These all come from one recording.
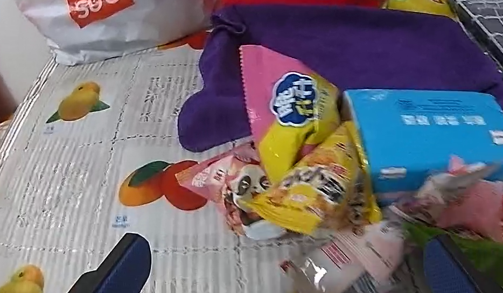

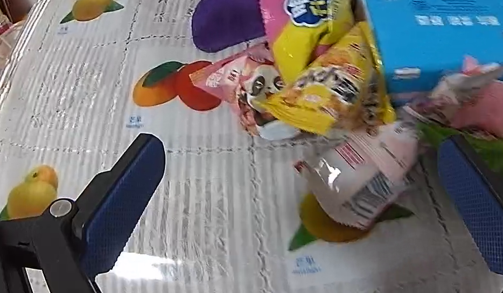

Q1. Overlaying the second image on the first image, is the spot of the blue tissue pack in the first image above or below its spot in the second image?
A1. Below.

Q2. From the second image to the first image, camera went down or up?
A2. Up.

